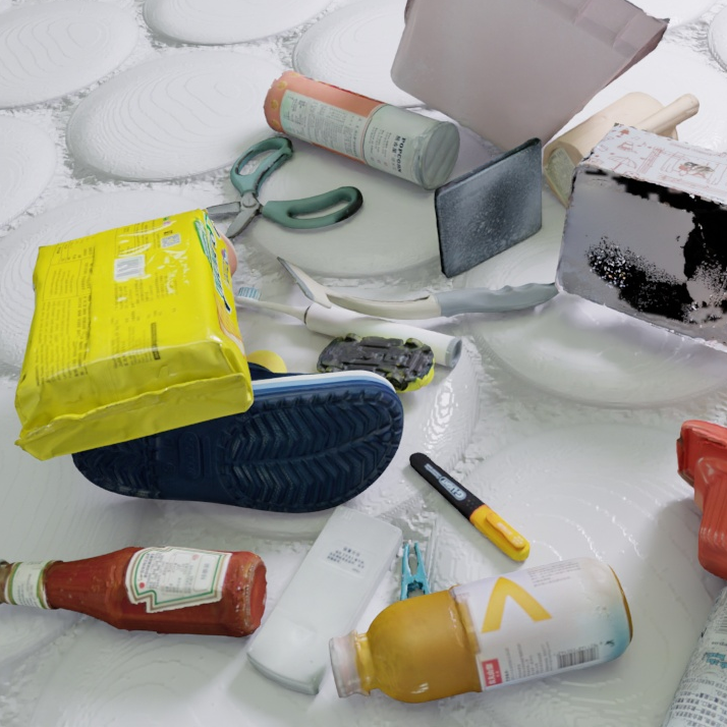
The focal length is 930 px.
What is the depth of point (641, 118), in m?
0.845
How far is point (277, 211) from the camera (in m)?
0.964
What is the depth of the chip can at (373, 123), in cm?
99.0
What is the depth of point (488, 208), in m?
0.849
